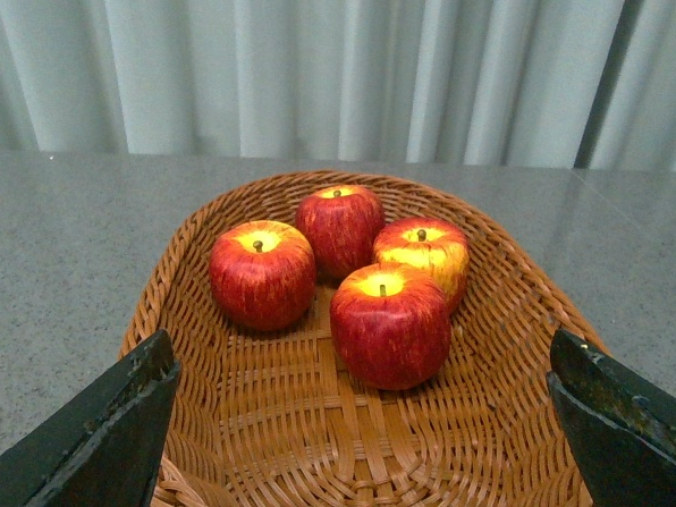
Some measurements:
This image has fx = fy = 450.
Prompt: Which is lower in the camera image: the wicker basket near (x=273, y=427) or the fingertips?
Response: The wicker basket near (x=273, y=427) is lower in the camera image.

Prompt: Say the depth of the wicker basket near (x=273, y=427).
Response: It's about 24.8 cm away.

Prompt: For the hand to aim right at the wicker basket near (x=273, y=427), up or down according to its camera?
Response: It's down.

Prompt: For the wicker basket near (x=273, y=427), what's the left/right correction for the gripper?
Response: Close to 3.0 cm left.

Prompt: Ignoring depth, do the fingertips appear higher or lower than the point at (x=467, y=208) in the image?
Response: The fingertips are lower in the image.

